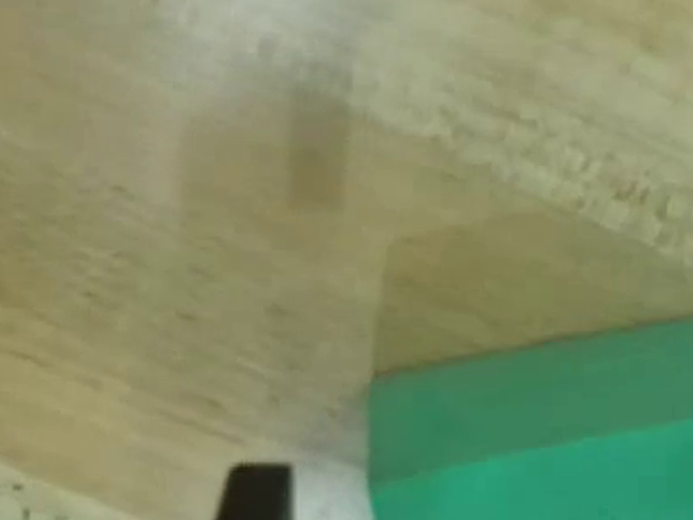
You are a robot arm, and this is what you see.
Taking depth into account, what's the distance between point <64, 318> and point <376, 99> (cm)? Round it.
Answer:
approx 6 cm
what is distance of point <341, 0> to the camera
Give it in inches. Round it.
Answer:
Approximately 8 in.
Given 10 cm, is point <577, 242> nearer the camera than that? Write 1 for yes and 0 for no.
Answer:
0
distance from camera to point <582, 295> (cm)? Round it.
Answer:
Approximately 20 cm.
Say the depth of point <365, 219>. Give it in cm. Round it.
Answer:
I'd say 20 cm.
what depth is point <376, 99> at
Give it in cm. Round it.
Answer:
Roughly 20 cm from the viewpoint.
